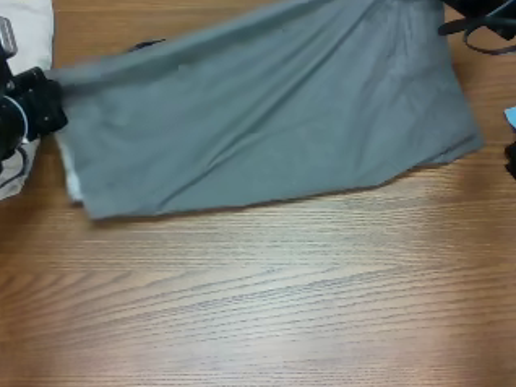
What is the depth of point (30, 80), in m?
0.745
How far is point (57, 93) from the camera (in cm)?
83.7
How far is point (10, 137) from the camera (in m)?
0.714
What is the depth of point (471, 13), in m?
0.779
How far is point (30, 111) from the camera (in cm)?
74.9
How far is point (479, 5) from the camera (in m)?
0.769
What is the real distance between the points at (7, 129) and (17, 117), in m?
0.022
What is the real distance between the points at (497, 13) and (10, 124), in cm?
49.8
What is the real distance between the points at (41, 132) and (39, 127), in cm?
0.5
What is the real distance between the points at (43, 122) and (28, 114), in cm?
1.9
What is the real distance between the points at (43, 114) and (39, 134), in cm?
2.2
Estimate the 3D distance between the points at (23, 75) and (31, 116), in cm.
4.1
